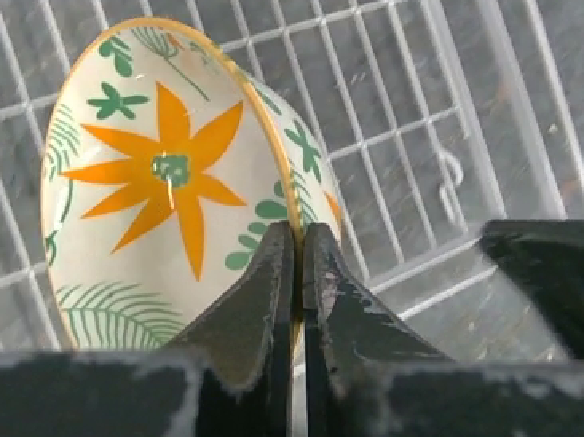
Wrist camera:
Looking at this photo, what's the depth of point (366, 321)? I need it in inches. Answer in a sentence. Along the camera's viewing axis, point (366, 321) is 3.5 in out.
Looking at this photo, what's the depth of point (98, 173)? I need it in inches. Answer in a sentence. Along the camera's viewing axis, point (98, 173) is 8.2 in out.
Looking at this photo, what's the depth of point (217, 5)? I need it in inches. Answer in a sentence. Along the camera's viewing axis, point (217, 5) is 16.3 in out.
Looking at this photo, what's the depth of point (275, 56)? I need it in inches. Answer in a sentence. Along the camera's viewing axis, point (275, 56) is 16.8 in out.
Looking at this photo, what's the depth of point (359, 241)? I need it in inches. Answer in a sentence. Along the camera's viewing axis, point (359, 241) is 17.7 in out.
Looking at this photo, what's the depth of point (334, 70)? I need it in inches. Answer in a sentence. Along the camera's viewing axis, point (334, 70) is 17.4 in out.
